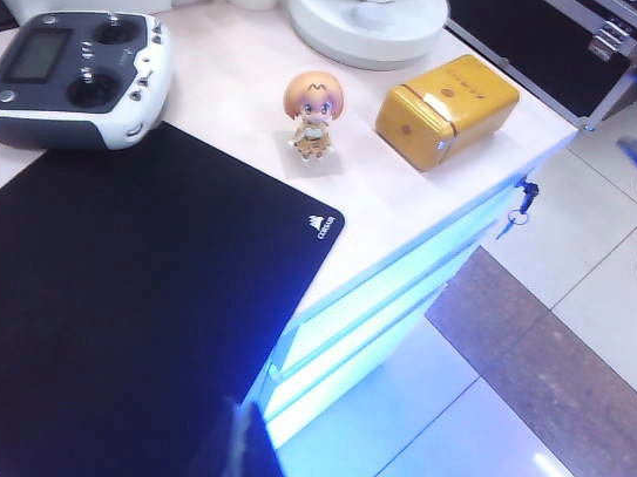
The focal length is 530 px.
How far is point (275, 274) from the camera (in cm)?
45.3
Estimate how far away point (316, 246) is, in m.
0.48
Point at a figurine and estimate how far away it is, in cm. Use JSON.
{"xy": [314, 90], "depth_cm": 47.3}
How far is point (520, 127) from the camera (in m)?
0.64
